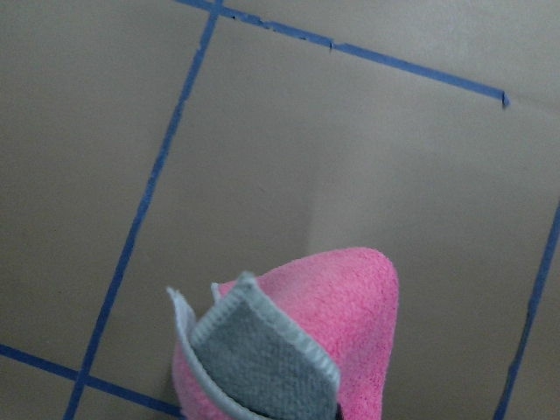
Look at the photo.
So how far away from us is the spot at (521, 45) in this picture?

412 mm

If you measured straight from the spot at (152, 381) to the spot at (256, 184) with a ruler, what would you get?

221 mm

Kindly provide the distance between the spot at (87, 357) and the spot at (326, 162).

308 mm

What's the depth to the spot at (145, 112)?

417 mm

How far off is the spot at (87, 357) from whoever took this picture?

401 mm

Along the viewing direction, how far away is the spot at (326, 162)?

409 mm

